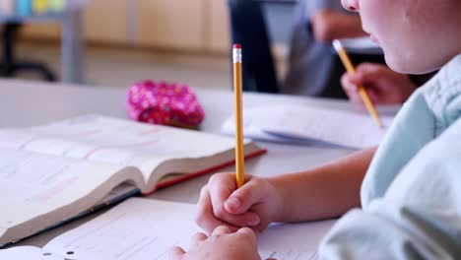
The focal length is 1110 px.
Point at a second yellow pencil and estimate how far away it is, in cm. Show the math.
Location: (238, 115)
Edges: (236, 44), (240, 186)
Size in the image = sqrt((240 - 236)^2 + (186 - 44)^2) = 142 px
True size ≈ 13.0 cm
Depth = focal length * true size / size in the image = 1110 * 13.0 / 142 = 101.6 cm
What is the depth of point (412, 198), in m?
0.790
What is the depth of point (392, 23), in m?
0.915
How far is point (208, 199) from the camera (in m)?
1.062
